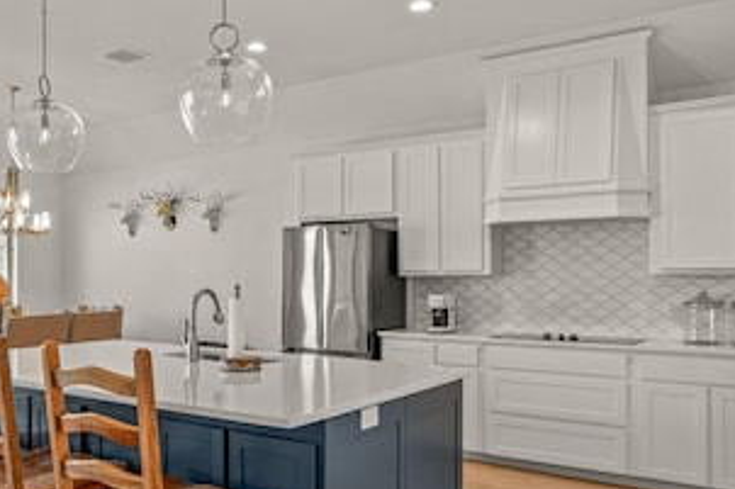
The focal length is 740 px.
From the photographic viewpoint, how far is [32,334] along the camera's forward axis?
496cm

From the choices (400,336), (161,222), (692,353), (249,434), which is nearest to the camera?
(249,434)

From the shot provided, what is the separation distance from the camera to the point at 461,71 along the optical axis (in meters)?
5.47

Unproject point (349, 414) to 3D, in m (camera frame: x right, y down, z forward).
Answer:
(-0.07, 0.56, 2.46)

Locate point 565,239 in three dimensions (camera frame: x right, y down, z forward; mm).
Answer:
(1334, -29, 5482)

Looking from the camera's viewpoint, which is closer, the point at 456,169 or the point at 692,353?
the point at 692,353

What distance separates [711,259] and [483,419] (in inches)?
65.5

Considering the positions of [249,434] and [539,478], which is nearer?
[249,434]

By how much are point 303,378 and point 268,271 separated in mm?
3917

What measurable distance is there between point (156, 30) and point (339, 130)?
6.86 ft

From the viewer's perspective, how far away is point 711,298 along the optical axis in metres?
5.05

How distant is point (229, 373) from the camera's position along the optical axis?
2992 millimetres

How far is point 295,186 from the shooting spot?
6125 mm

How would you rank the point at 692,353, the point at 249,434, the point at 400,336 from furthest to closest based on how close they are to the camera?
the point at 400,336 → the point at 692,353 → the point at 249,434

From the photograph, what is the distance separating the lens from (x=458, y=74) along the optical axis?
5.50 metres

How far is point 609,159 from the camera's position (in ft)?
15.8

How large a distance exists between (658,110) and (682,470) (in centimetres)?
210

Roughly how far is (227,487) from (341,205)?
141 inches

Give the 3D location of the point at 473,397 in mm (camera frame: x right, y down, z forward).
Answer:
(672, 1027, 5122)

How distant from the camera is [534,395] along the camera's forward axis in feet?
16.2

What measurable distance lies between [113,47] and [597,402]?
382 centimetres

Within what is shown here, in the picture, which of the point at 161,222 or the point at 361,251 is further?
the point at 161,222

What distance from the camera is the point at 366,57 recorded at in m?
5.35
